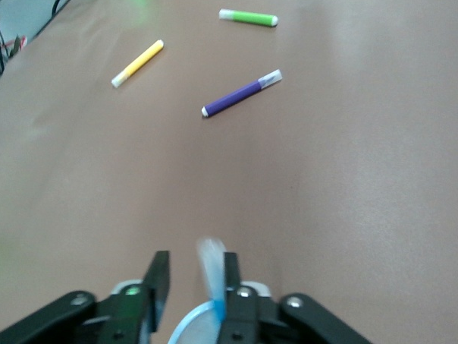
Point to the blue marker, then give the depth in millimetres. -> <214, 272>, 219 mm
